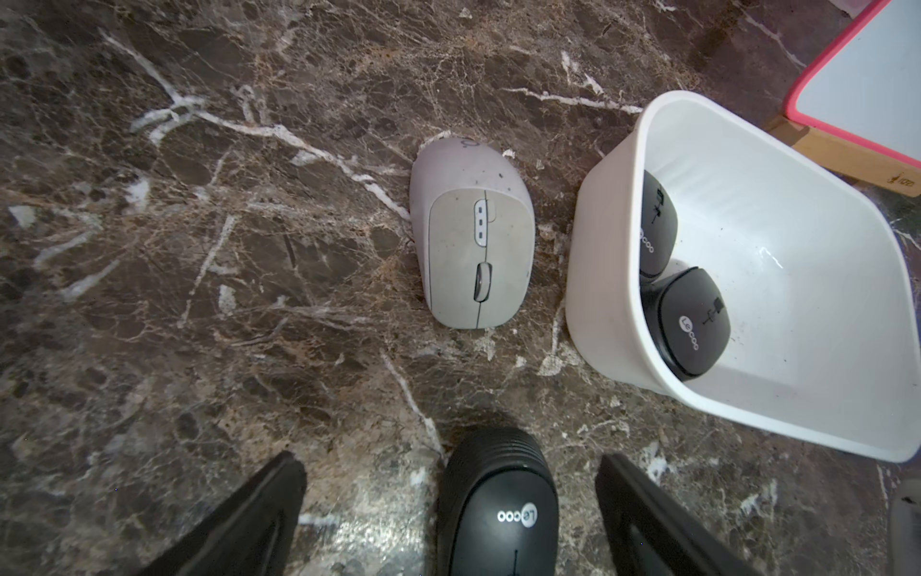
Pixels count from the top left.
how long the white mouse near column 471, row 210 is? (in centimeters)
=> 9.9 cm, roughly.
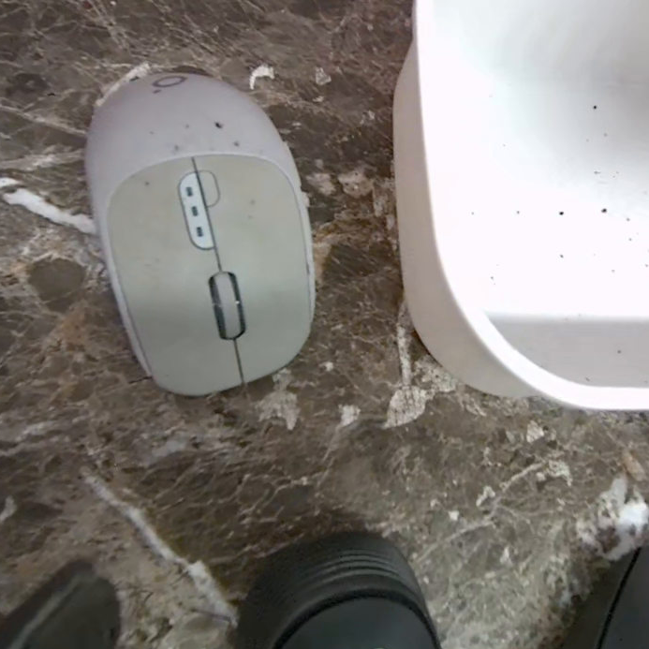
how long the grey mouse near column 200, row 213 is? (in centimeters)
=> 9.9 cm, roughly.
